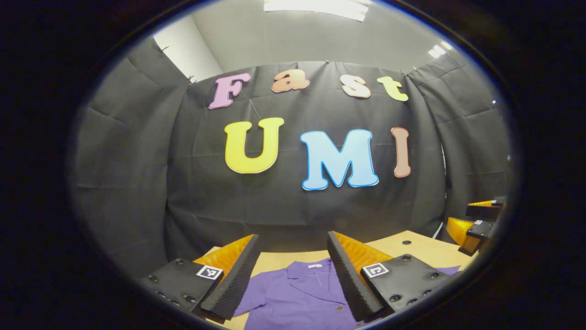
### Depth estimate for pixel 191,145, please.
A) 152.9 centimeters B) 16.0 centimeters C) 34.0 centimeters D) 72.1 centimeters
D)

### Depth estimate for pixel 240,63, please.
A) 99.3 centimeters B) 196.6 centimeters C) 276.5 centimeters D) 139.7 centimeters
D)

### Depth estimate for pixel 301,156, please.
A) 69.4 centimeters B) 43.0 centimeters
A)

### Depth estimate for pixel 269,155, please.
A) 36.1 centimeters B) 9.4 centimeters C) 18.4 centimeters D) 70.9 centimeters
D)

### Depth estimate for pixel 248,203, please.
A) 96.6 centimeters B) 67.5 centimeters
B)

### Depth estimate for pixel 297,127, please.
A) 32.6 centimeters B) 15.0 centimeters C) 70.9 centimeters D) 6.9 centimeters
C)

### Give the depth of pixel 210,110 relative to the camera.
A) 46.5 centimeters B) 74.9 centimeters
B)

